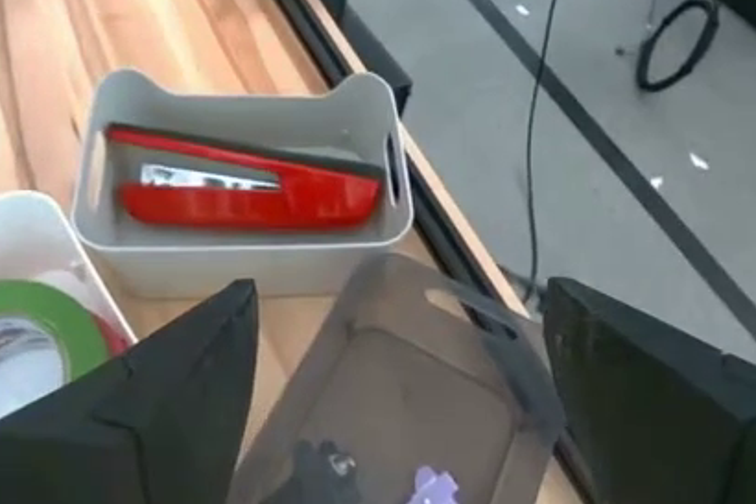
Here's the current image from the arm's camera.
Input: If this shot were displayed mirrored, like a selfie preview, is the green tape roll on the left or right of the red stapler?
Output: right
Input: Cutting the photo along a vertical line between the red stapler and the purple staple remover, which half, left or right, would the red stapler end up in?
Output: left
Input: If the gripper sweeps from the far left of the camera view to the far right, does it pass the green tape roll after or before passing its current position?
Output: before
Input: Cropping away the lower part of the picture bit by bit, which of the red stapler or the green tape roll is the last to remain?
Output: the red stapler
